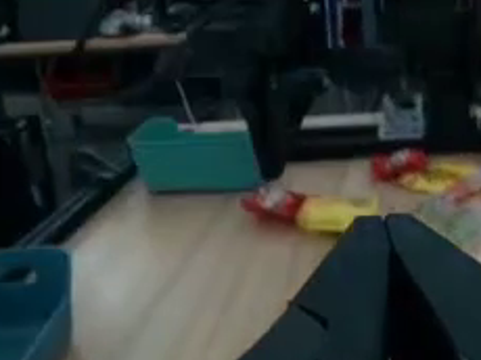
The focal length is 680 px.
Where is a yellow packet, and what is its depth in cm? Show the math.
Location: (327, 216)
Endpoints: (298, 215), (362, 215)
Size in the image = 362 - 298 = 64 px
Real size ≈ 5.7 cm
Depth = focal length · real size / size in the image = 680 · 5.7 / 64 = 60.6 cm
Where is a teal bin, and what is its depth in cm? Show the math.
Location: (191, 162)
Endpoints: (194, 132), (194, 191)
Size in the image = 191 - 132 = 59 px
Real size ≈ 6.2 cm
Depth = focal length · real size / size in the image = 680 · 6.2 / 59 = 71.5 cm
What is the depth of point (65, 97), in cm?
344.2
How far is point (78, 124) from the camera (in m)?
3.70
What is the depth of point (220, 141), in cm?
69.1
